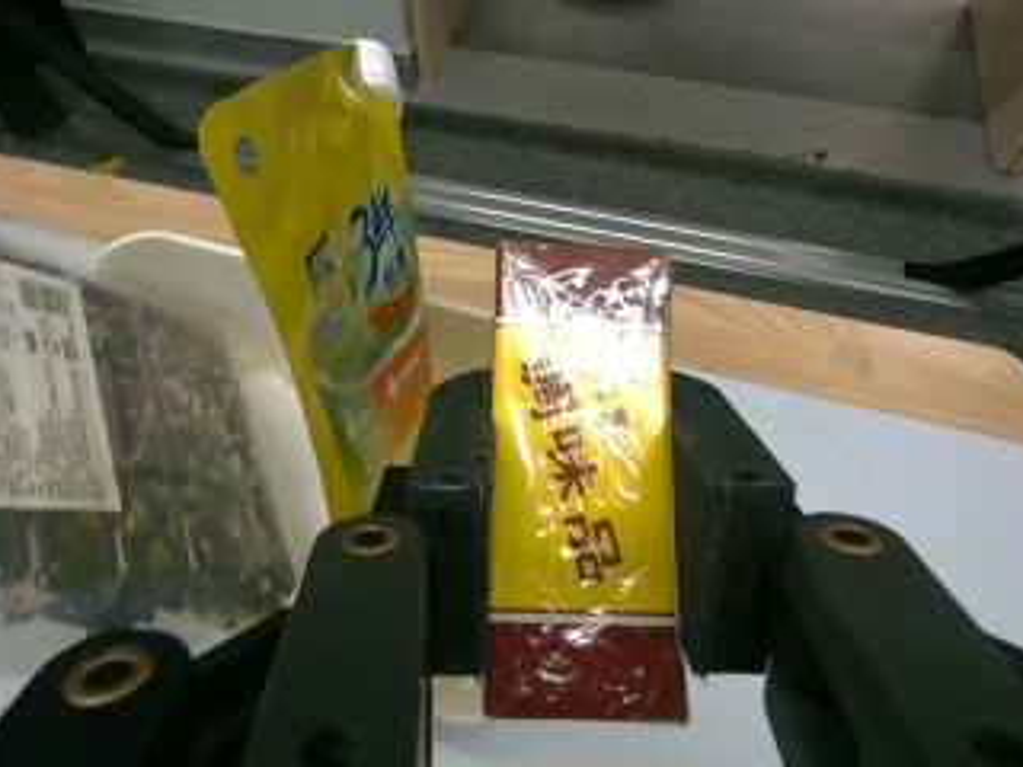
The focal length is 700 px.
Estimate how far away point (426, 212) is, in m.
1.27
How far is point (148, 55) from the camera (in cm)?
154.3
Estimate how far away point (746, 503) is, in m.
0.07
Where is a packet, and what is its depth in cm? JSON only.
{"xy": [586, 659], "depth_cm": 8.6}
